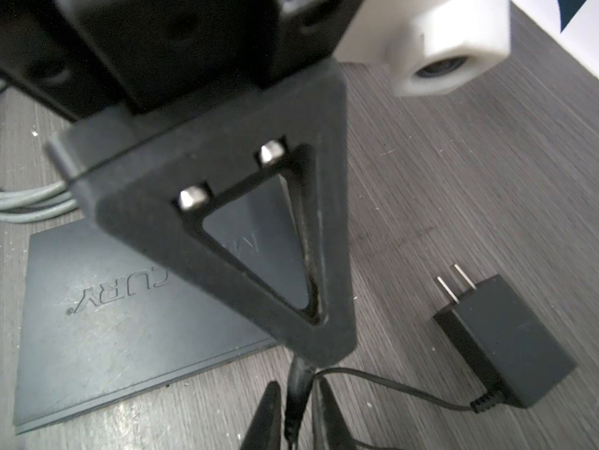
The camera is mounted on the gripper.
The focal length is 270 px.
Is pixel column 79, row 266 nearer the camera than the black two-pronged adapter seen at column 506, row 337, or is it the reverse? The black two-pronged adapter seen at column 506, row 337.
What's the distance from my viewpoint to the plug seen at column 295, row 402? 3.4in.
How far is pixel column 119, row 296 to pixel column 533, row 360? 8.4in.
Which is further into the scene, the switch seen at column 115, row 345 or pixel column 400, row 63? The switch seen at column 115, row 345.
How much more distant than pixel column 426, row 320 is pixel column 575, row 100? 2.3in.
Now find how far the black two-pronged adapter seen at column 506, row 337 is from the plug seen at column 295, row 402. 4.5in.
the depth at pixel column 170, row 433? 5.7in.
